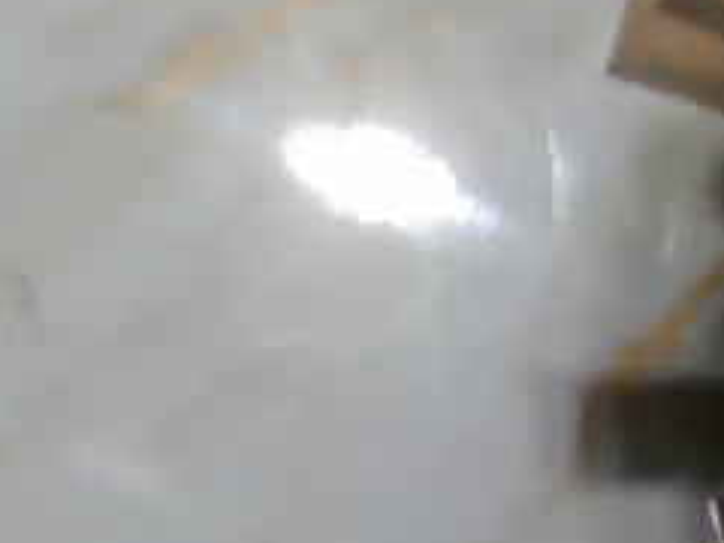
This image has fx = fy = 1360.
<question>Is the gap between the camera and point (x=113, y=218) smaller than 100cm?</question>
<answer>Yes</answer>
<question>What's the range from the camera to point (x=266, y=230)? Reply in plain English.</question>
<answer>Its depth is about 38.5cm.</answer>
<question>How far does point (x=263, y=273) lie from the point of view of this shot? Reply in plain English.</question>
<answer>I'd say 38.6cm.</answer>
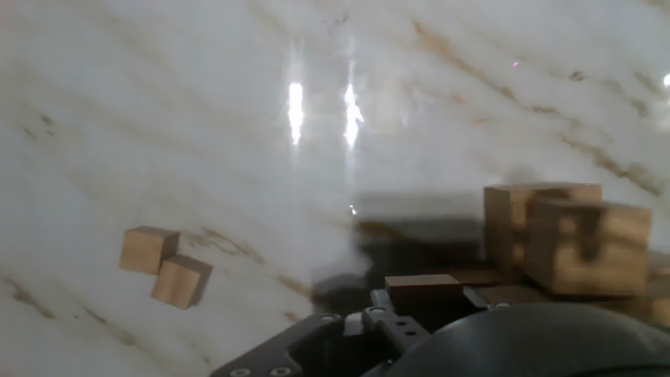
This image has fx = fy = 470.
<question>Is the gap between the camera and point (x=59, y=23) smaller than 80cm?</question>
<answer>Yes</answer>
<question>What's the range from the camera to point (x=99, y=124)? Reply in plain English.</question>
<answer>Its depth is about 37.3cm.</answer>
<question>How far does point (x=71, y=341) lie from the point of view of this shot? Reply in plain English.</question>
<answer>I'd say 38.5cm.</answer>
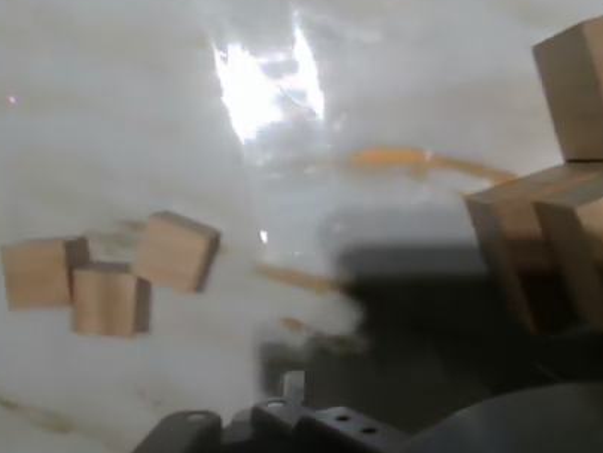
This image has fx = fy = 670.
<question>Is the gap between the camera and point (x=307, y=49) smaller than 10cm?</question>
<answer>No</answer>
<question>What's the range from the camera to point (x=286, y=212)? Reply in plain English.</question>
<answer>Its depth is about 33.8cm.</answer>
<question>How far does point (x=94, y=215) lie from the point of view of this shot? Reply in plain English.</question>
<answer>I'd say 34.1cm.</answer>
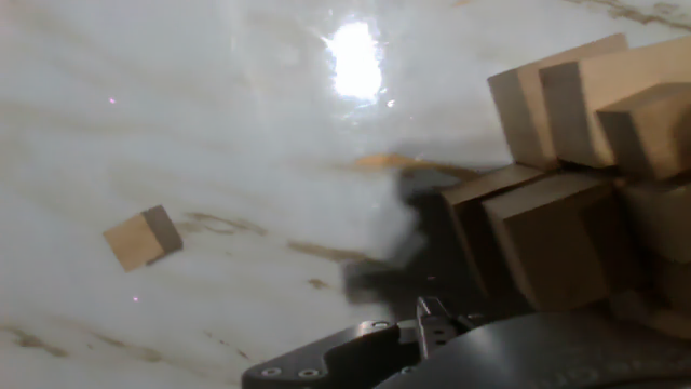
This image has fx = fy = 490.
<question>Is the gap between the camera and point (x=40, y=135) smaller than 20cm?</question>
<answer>No</answer>
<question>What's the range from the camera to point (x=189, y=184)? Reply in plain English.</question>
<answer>Its depth is about 33.5cm.</answer>
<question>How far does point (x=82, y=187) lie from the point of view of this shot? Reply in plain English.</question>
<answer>I'd say 33.9cm.</answer>
